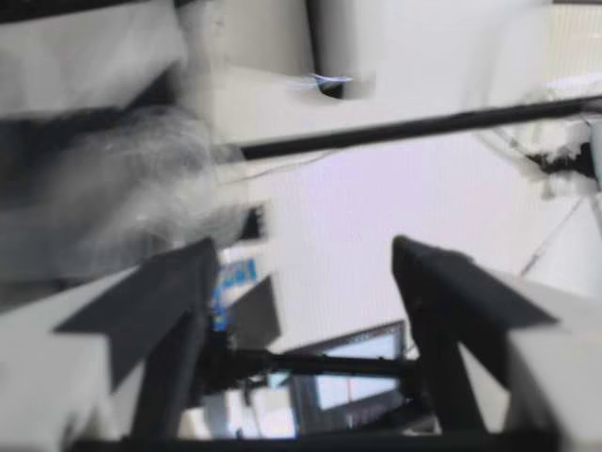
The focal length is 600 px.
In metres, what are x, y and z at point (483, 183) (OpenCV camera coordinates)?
(0.306, -0.074, 1.127)

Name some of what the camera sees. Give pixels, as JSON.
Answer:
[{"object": "blurred cup", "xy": [133, 188]}]

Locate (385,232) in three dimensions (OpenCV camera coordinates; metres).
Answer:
(0.120, 0.017, 1.105)

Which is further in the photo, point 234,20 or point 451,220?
point 451,220

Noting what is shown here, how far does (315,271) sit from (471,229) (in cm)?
32.1

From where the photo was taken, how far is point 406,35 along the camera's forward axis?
3.095ft

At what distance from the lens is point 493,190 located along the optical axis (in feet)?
3.75

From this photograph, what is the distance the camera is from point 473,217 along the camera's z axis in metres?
1.16

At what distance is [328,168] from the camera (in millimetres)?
1014

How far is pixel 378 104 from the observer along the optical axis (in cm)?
96.7

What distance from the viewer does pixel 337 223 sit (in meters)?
1.06

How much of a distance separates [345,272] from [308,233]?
0.12m

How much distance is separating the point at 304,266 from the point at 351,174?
0.610 ft

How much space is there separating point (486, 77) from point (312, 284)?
47.3 cm

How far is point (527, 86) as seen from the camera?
1.05 m

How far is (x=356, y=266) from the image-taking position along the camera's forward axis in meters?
1.11
